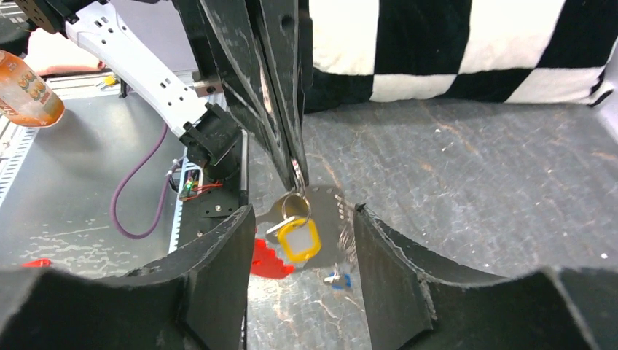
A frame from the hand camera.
d(the surface at [131, 228], the surface at [334, 79]) (m) = 0.44
the surface at [57, 283] distance from lens (m) = 0.04
lens-to-surface at [131, 228] distance (m) = 0.54
the surface at [22, 162] depth value (m) = 0.64
depth reading for the surface at [518, 130] (m) = 0.62
more distant of the surface at [334, 79] / the surface at [282, 71] = surface at [334, 79]
Distance (the surface at [57, 283], the surface at [518, 130]) (m) = 0.74
